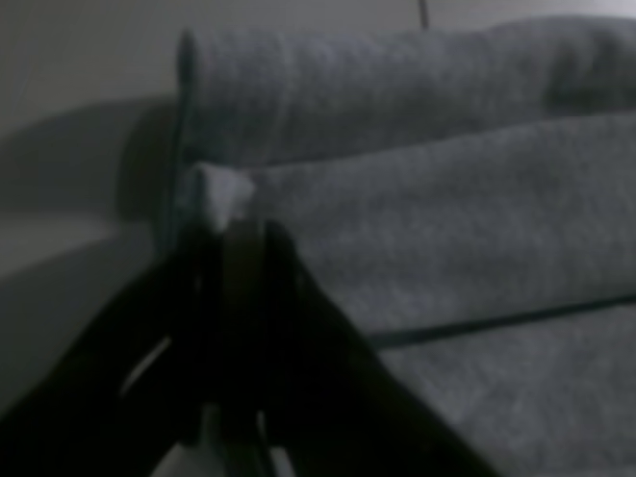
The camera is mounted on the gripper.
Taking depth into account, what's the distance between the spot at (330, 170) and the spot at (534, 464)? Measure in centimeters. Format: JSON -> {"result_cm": 9}
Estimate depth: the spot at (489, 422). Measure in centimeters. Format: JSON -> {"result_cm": 14}
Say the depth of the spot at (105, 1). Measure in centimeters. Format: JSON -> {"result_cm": 12}
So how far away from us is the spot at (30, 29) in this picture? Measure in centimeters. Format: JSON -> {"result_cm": 11}
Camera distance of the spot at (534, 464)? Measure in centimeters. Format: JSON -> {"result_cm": 14}
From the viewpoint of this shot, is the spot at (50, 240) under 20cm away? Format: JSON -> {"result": true}
